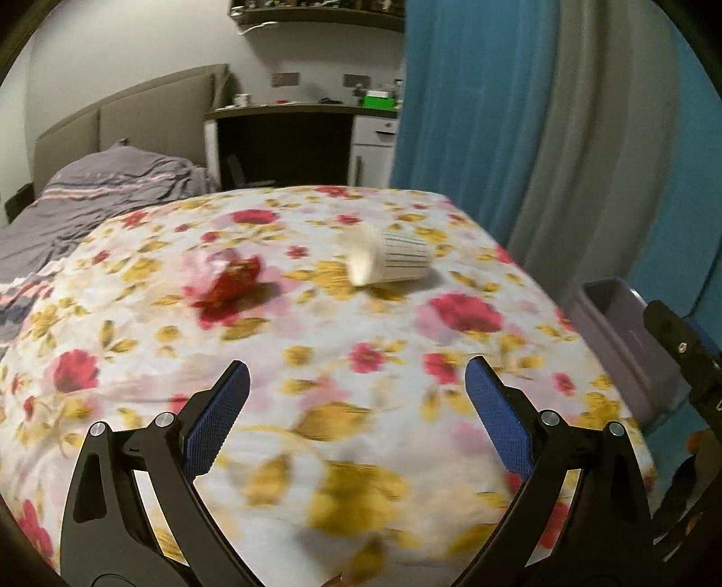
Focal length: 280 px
### Tell me how far into the scene the spot at pixel (131, 370) sits, measured from the camera.
About 0.174m.

### How far back from the lens is the spot at pixel (409, 176)?
About 1.122m.

### Work out how far the spot at pixel (427, 107) is from the camera's viewpoint.
About 0.869m.

### Any idea how far the spot at pixel (427, 107) is from the spot at pixel (409, 176)?
About 0.327m.

